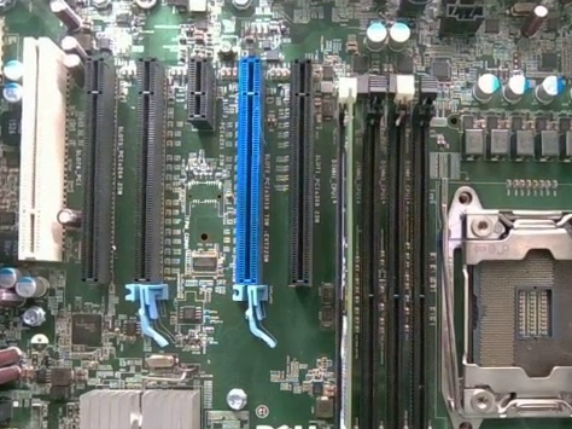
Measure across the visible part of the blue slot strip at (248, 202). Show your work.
True size ≈ 9.1 cm
Edge pixels: (247, 285), (250, 57)
Apparent size = √((250 - 247)² + (285 - 57)²) = 228 px
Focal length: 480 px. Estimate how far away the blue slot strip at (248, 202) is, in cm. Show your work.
Depth = focal length · true size / apparent size = 480 · 9.1 / 228 = 19.2 cm
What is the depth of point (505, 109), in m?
0.20
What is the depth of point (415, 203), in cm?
19.6
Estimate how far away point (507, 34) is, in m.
0.20
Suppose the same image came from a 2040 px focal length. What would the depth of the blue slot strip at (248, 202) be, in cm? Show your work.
Depth = focal length · true size / apparent size = 2040 · 9.1 / 228 = 81.4 cm
